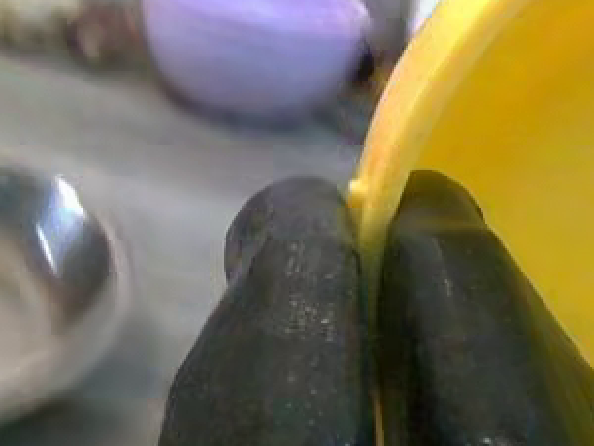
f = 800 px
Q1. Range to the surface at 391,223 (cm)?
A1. 8.0 cm

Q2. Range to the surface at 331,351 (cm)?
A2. 6.4 cm

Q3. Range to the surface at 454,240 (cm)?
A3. 7.3 cm

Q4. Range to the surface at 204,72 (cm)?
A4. 44.7 cm

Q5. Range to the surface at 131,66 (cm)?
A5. 46.1 cm

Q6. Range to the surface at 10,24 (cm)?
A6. 47.0 cm

